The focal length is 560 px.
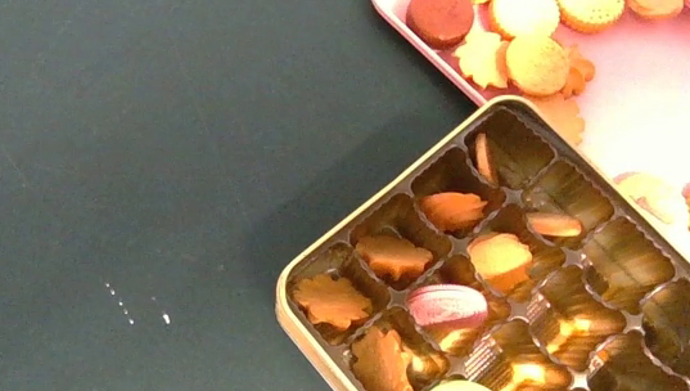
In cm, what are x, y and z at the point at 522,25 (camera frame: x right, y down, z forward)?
(11.7, -11.4, 39.6)

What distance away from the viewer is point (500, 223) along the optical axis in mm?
321

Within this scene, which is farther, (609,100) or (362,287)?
(609,100)

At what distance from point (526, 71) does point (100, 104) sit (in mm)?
276

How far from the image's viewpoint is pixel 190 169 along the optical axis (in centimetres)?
34.6

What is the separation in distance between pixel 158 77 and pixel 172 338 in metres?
0.171

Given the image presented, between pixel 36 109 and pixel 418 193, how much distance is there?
0.816ft

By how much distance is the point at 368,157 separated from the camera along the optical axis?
0.365 meters

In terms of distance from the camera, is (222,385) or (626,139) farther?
(626,139)

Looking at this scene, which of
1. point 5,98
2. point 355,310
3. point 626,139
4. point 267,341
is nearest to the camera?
point 355,310

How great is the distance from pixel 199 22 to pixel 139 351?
222mm

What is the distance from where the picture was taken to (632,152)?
39.1cm

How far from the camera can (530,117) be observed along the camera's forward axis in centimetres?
33.6

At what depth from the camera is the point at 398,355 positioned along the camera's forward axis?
11.34 inches

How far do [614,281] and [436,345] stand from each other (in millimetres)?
119

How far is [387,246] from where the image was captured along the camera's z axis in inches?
12.15

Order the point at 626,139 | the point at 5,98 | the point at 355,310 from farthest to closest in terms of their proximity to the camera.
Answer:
the point at 626,139 → the point at 5,98 → the point at 355,310

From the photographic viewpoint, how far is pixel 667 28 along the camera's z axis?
1.396 feet

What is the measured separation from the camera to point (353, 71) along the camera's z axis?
383mm

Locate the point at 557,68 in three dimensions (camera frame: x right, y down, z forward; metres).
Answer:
(0.134, -0.081, 0.380)

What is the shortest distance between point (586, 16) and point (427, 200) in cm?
19.4

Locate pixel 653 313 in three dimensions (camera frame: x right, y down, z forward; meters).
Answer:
(0.174, 0.067, 0.341)

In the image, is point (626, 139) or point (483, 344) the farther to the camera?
point (626, 139)
